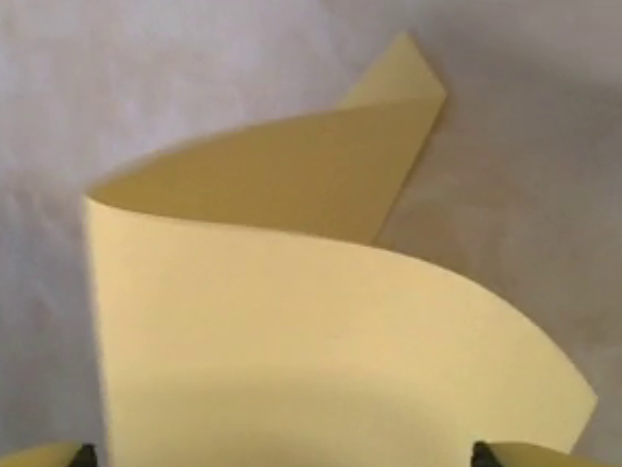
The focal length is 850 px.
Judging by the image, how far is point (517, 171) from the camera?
17.6 centimetres

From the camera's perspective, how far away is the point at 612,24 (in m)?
0.159

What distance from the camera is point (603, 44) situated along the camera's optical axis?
6.34 inches

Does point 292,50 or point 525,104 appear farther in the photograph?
point 292,50

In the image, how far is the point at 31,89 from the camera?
0.281 m

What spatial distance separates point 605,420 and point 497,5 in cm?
8.6

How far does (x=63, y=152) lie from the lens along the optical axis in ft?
0.896

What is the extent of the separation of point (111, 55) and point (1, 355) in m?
0.127

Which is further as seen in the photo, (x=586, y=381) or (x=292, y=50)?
(x=292, y=50)

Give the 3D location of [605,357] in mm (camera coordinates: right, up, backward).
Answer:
(57, -24, -170)

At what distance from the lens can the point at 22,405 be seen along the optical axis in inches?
12.04

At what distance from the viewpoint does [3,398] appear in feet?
1.030

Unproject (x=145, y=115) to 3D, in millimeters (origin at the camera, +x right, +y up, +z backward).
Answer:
(-48, 35, -246)

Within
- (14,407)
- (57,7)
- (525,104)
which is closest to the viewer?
(525,104)

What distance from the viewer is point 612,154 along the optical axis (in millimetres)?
163

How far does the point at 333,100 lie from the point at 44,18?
0.122 metres

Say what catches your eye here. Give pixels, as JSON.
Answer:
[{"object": "bent sheet", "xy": [303, 349]}]

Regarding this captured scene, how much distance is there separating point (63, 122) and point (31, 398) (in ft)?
0.331
